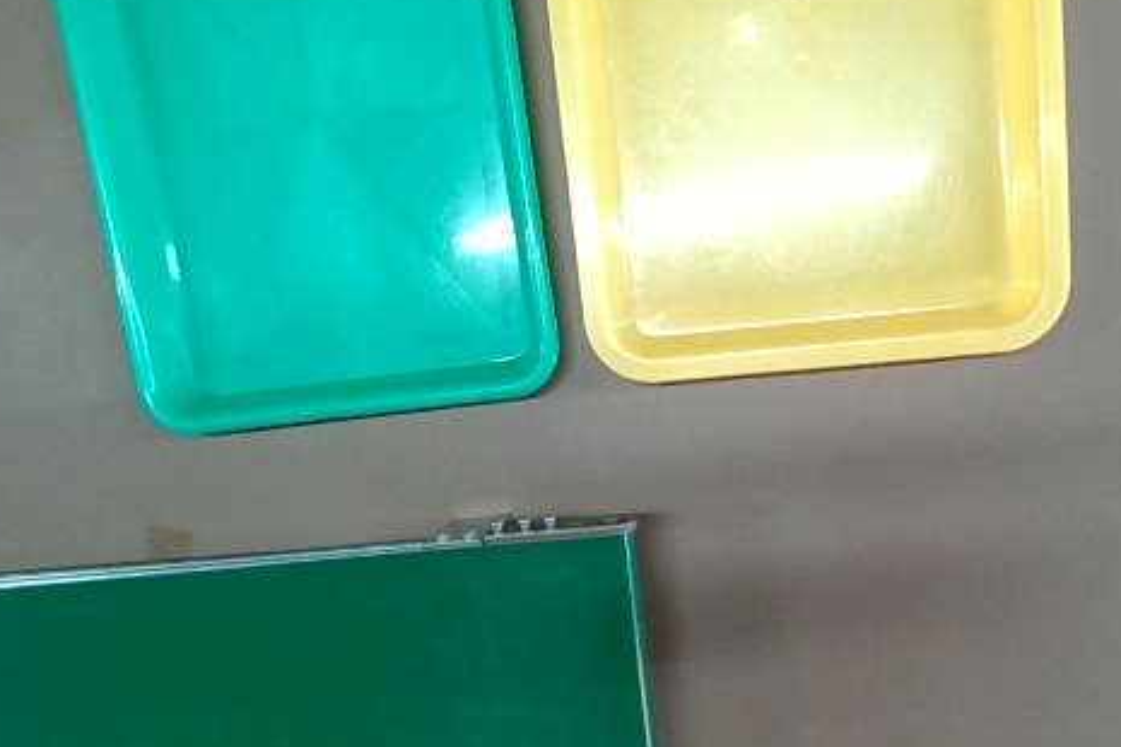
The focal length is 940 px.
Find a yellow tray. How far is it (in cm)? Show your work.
Pixel: (808, 78)
Edges: (564, 135), (1065, 117)
Size in the image = sqrt((1065 - 564)^2 + (135 - 117)^2) = 501 px
Physical size: about 26.5 cm
Depth = focal length * physical size / size in the image = 940 * 26.5 / 501 = 49.7 cm
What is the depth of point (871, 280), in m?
0.531
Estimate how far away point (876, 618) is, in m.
0.566
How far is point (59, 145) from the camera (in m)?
0.547
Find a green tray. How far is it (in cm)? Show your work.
Pixel: (295, 56)
Edges: (92, 167), (524, 108)
Size in the image = sqrt((524 - 92)^2 + (167 - 108)^2) = 436 px
Physical size: about 24.9 cm
Depth = focal length * physical size / size in the image = 940 * 24.9 / 436 = 53.7 cm
